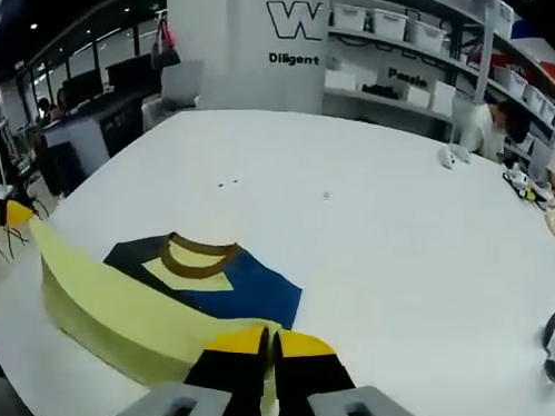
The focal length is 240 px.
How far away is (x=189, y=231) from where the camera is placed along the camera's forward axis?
0.395 metres

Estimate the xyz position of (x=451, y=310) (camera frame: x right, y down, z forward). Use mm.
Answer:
(278, 156, 270)

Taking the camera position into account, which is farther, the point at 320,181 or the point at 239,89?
the point at 239,89

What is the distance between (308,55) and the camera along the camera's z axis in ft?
6.857

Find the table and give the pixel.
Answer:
(386, 210)

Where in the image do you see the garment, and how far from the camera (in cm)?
(197,277), 31.7 cm

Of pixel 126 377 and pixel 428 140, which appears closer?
pixel 126 377

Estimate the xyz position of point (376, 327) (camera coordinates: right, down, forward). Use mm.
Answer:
(134, 157, 264)

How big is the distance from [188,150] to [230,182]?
0.801 feet

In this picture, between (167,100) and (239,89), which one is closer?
(239,89)

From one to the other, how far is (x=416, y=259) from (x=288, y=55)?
2.472m

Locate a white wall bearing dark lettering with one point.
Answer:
(299,23)

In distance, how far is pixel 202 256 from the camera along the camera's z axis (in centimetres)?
34.9

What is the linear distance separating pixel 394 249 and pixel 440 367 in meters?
0.219

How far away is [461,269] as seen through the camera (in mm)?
331

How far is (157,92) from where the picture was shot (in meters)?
2.066

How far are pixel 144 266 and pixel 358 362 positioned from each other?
13.45 inches

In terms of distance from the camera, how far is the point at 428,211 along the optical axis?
45.7 centimetres

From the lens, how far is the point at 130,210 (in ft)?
1.438

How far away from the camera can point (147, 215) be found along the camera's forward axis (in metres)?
0.428
